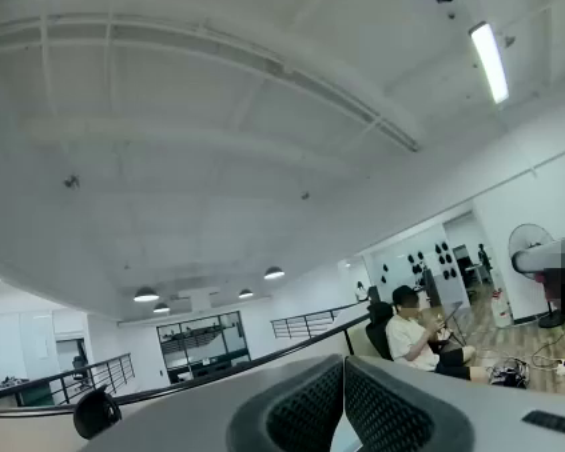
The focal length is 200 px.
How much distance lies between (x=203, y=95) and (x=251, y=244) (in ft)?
14.243

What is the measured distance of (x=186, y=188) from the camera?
3.556 metres

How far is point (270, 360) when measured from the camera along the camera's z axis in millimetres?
1260

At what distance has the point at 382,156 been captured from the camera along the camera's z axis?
3579 millimetres

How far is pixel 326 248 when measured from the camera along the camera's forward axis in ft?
16.326

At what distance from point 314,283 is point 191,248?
351.2 centimetres

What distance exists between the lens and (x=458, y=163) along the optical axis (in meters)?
2.486

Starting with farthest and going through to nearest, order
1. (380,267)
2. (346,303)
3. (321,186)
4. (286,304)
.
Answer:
(286,304) > (380,267) > (346,303) > (321,186)

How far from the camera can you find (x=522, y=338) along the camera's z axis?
110.2 cm

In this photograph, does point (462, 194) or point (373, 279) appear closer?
point (462, 194)

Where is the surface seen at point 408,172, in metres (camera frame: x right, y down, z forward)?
(2.274, -1.090, 3.284)

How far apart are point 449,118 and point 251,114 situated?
10.116 feet

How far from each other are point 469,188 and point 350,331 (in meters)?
2.912

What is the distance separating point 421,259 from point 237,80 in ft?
18.229

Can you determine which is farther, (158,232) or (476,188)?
(158,232)

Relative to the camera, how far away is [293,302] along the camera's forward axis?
20.972 ft

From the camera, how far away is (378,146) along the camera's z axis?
330.7 centimetres

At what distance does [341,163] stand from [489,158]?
2.593m

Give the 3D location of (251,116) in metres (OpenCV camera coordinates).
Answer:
(-0.445, -1.421, 2.612)

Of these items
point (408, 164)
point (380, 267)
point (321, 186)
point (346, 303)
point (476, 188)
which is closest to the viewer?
point (476, 188)

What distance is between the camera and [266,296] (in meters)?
7.246

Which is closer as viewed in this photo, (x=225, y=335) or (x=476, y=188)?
(x=476, y=188)

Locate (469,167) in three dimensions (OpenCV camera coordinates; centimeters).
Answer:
(287.4, -109.3, 232.7)
